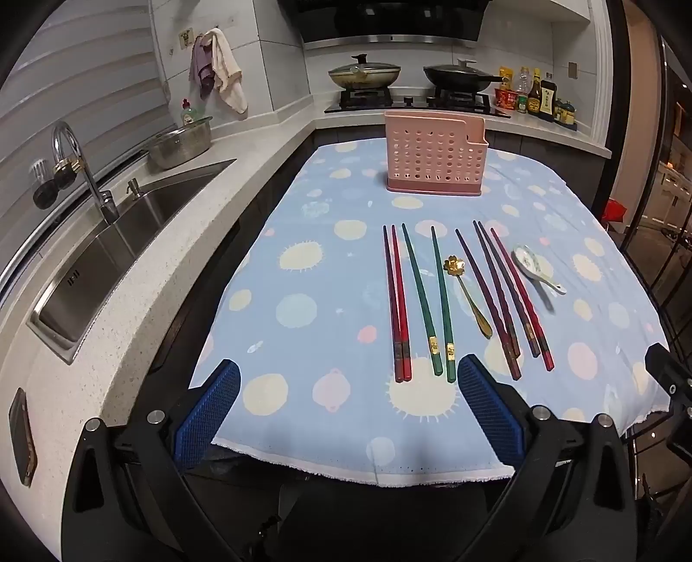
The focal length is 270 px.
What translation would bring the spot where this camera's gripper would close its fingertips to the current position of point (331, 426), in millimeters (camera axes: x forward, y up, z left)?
(70, -88, 12)

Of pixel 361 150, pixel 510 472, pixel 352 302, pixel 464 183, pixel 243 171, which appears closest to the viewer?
pixel 510 472

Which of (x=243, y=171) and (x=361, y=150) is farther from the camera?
(x=361, y=150)

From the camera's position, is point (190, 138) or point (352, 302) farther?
point (190, 138)

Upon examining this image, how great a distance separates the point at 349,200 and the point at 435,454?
1.336 feet

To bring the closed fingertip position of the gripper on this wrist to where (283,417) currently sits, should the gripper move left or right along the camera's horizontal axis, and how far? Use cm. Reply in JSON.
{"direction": "left", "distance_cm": 5.6}

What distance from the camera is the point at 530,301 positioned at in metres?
0.264

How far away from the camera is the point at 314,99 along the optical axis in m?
1.218

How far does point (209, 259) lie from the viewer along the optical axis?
0.351 metres

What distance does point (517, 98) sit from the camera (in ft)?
2.966

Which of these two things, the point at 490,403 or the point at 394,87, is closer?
the point at 490,403

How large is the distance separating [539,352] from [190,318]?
1.344ft

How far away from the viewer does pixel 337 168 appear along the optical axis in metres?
0.560

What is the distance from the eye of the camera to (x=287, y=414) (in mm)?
211

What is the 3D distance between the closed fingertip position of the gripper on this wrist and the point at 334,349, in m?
0.130

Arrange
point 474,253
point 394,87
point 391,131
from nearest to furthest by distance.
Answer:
point 474,253 → point 391,131 → point 394,87

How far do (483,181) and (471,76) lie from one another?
0.700m

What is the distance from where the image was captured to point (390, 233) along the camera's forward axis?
37.8cm

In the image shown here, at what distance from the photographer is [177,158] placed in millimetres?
671

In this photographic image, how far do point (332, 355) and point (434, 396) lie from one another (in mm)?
105

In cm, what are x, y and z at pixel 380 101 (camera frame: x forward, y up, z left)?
(94.8, 76.5, -14.4)

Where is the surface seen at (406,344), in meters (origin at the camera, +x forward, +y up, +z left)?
(0.248, -0.062, -0.058)

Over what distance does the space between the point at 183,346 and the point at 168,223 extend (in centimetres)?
22.6

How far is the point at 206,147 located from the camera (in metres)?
0.742

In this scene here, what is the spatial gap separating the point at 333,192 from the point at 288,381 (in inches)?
14.28

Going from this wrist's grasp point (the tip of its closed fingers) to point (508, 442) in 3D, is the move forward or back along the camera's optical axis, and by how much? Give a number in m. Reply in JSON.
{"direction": "back", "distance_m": 0.070}

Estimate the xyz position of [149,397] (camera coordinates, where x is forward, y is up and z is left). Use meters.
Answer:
(0.215, -0.130, 0.220)
